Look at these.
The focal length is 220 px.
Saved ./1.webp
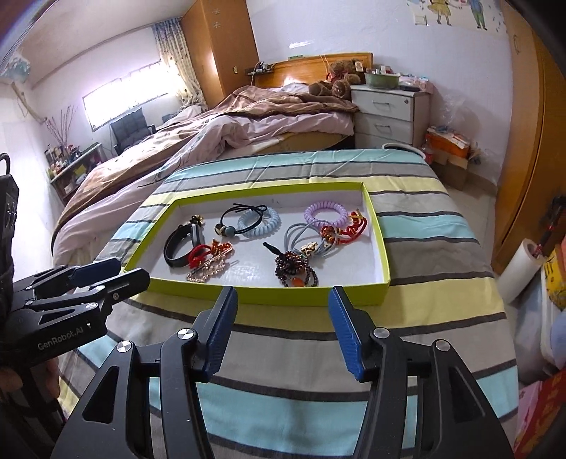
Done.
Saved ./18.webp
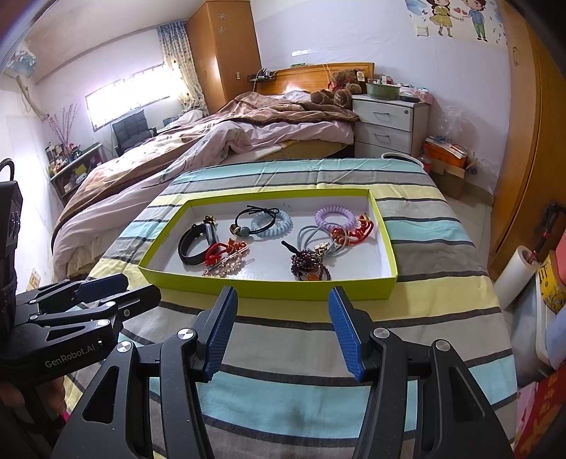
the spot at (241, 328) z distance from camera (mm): 185
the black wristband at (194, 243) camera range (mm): 284
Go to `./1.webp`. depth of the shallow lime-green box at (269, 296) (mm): 174
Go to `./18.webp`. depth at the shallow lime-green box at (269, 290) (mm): 193
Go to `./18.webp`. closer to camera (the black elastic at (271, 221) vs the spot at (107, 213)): black elastic at (271, 221)
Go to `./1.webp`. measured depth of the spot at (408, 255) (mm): 195
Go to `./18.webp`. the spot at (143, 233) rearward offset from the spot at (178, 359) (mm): 265
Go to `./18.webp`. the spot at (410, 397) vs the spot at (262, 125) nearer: spot at (410, 397)
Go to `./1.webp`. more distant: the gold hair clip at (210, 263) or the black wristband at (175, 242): black wristband
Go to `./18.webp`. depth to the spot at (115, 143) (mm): 1925
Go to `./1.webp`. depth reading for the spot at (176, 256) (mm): 255
